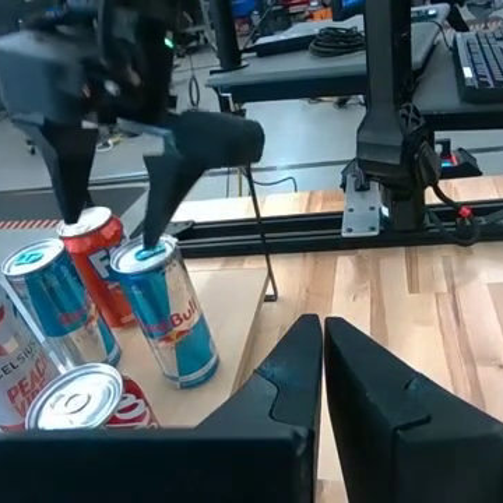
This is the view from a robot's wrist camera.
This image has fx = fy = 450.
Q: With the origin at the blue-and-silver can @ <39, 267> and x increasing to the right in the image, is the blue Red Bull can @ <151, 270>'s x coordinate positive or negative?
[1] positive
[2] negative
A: 1
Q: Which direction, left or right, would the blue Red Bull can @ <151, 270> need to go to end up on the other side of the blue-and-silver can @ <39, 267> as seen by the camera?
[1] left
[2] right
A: 1
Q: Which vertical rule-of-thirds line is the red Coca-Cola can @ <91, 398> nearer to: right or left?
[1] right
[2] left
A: 2
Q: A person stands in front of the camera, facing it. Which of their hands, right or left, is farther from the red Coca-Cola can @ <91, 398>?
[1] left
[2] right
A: 1
